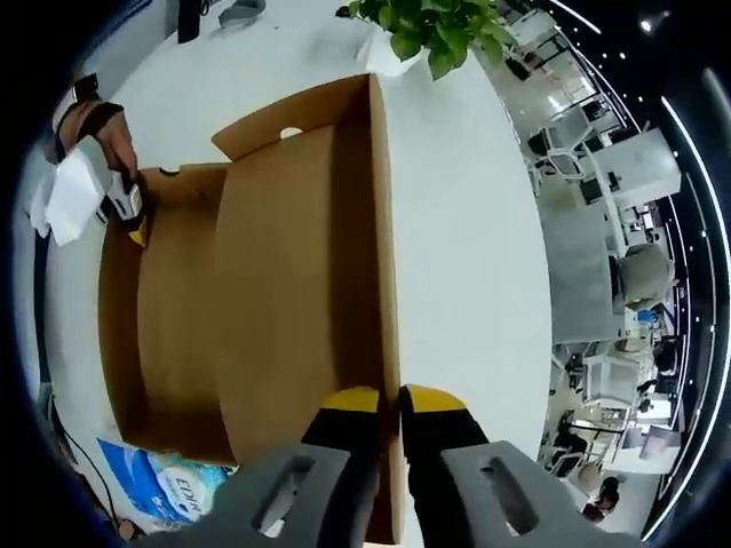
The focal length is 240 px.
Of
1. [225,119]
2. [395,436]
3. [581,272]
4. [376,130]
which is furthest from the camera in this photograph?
[581,272]

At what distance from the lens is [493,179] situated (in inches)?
19.63

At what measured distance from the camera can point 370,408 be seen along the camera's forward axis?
0.277ft

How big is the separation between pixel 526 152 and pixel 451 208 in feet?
8.08

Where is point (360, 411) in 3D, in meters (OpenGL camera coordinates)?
(-0.002, -0.053, -0.082)

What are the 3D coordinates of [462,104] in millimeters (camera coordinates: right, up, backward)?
(268, 488, -525)

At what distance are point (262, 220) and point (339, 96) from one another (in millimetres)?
116

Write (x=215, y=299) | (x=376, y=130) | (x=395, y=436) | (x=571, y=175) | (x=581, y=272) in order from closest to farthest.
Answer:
1. (x=395, y=436)
2. (x=376, y=130)
3. (x=215, y=299)
4. (x=581, y=272)
5. (x=571, y=175)

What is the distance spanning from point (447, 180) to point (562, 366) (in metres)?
2.76

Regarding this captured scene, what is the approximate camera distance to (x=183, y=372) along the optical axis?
0.702ft

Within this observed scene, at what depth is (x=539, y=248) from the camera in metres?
0.54

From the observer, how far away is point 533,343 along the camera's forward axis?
1.540ft

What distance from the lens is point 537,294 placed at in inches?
19.67

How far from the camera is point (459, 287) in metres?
0.40

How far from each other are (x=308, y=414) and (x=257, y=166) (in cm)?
20.8

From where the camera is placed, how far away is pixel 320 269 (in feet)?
0.52

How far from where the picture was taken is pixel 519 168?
577 mm

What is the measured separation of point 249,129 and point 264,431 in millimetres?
261

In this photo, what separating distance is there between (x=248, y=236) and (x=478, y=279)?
1.284 feet

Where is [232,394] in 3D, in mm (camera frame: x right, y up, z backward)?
(-115, -101, -165)

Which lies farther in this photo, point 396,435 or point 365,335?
point 365,335

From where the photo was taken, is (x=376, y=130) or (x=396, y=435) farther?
(x=376, y=130)

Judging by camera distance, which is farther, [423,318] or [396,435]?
[423,318]
